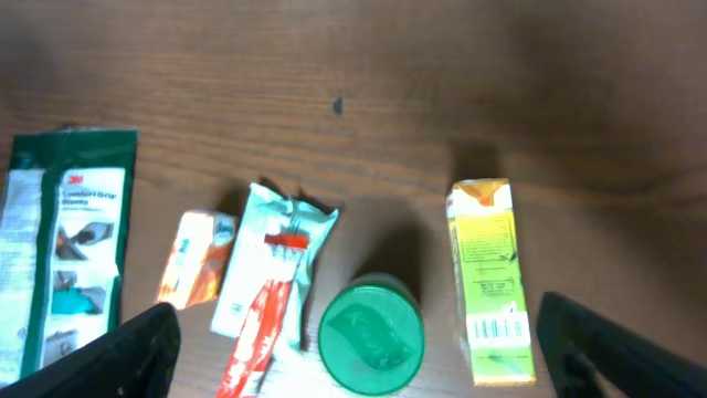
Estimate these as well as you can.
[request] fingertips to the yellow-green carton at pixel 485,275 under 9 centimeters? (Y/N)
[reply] N
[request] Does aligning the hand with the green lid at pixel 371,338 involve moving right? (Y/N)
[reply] Y
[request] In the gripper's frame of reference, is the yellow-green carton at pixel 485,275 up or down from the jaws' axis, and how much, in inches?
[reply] Go 2.9 inches down.
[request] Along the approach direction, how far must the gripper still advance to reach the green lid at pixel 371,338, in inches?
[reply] Still 3.4 inches.
